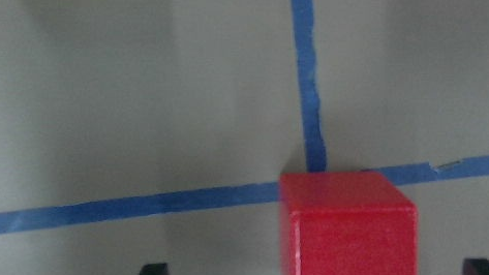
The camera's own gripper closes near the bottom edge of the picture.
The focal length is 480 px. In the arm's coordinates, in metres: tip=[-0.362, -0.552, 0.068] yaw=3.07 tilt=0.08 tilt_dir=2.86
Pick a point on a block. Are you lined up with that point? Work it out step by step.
Block: at (346, 222)
Going straight down, the gripper lands at: (303, 247)
Offset right in the image ≈ 0.016 m
Offset up in the image ≈ 0.008 m
Image right, in the arm's axes = (cos(yaw), sin(yaw)) = (cos(3.07), sin(3.07)) = (-0.997, 0.072)
Image up, in the arm's axes = (-sin(yaw), cos(yaw)) = (-0.072, -0.997)
Move = offset right * image right + offset up * image up = 0.016 * (-0.997, 0.072) + 0.008 * (-0.072, -0.997) = (-0.017, -0.007) m
New position = tip + move = (-0.362, -0.552) + (-0.017, -0.007) = (-0.379, -0.559) m
Length of the move = sqrt((-0.017)^2 + (-0.007)^2) = 0.018 m
Lined up (within 0.02 m)? 0.018 < 0.02, so yes
